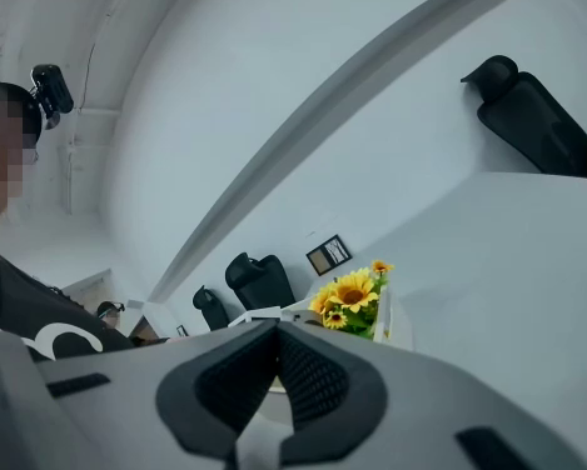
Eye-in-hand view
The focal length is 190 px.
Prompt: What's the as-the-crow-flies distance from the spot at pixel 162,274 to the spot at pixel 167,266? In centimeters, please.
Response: I'd say 15.4 cm.

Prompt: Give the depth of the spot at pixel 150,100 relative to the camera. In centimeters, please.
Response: Around 97.6 cm.

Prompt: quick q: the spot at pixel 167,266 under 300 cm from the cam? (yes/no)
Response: yes

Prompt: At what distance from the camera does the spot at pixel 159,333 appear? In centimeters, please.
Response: 199.3 cm from the camera.

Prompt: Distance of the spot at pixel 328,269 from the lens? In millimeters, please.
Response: 980 mm.

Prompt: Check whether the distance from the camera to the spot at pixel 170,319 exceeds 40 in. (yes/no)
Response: yes

